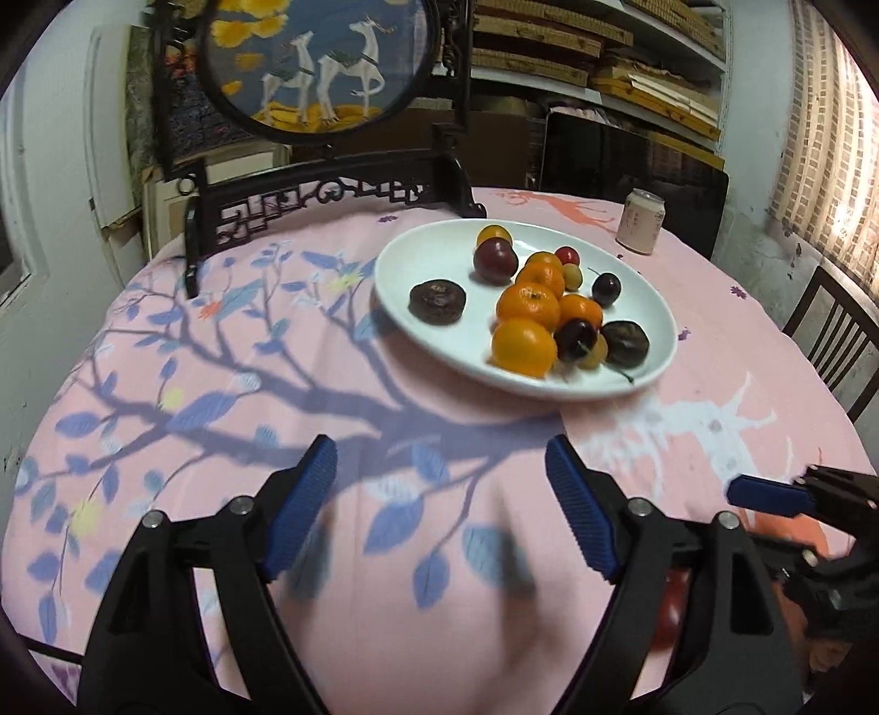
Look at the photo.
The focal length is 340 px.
Input: From the camera's view, would pushing the dark cherry at column 575, row 339 on its right side make it slide toward the dark wrinkled passion fruit at column 438, row 301?
Output: yes
Input: Were the dark cherry at column 575, row 339 exchanged with an item placed at the very middle of the picture, in which direction, right or left, would the item be carried?
Output: right
